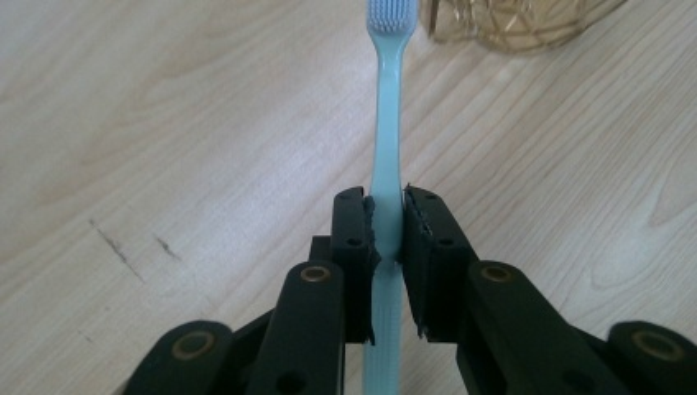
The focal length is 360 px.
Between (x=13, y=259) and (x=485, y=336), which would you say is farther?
(x=13, y=259)

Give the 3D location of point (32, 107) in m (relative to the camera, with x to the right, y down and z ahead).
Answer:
(-0.167, -0.047, 0.187)

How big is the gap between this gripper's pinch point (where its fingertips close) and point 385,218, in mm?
8

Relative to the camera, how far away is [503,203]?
0.595ft

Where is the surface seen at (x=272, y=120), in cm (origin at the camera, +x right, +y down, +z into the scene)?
(-4.0, -4.0, 18.4)

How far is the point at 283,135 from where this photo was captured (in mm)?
184

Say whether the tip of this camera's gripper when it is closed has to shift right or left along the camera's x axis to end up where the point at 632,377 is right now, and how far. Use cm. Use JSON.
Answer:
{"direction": "right", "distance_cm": 3.3}

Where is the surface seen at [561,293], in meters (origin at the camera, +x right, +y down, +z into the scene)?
(0.108, 0.049, 0.180)

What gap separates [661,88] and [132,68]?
0.272 m

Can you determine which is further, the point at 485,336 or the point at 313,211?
the point at 313,211

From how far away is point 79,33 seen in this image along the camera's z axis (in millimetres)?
186

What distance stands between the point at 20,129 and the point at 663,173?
33.3 centimetres

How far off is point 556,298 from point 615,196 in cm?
6.0

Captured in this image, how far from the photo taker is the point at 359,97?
184 mm

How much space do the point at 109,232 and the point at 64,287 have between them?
37mm

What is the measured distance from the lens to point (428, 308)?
81mm

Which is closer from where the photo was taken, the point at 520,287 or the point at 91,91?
the point at 520,287

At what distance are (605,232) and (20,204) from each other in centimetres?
30.4

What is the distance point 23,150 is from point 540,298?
0.243 m

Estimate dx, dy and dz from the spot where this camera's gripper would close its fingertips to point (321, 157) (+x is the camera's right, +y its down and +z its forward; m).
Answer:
(-0.024, -0.028, 0.070)

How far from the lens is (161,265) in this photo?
0.606ft

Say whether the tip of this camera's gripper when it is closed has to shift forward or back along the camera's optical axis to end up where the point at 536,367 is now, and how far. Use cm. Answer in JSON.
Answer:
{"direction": "back", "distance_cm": 6.3}

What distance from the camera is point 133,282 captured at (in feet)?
0.607

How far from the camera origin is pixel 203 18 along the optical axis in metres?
0.185

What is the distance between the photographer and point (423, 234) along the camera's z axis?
8.4 cm
